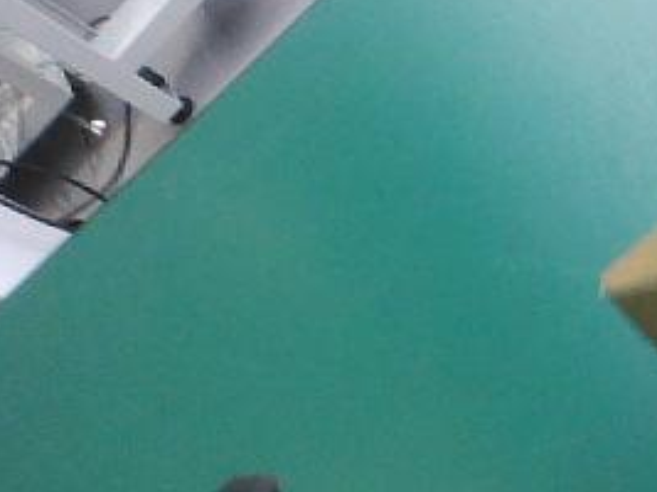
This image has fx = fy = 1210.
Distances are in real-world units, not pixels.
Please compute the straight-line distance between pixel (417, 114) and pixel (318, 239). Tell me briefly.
~6.6 cm
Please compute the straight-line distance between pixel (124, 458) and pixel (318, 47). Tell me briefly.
~20.0 cm
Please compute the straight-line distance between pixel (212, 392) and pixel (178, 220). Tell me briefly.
~10.1 cm
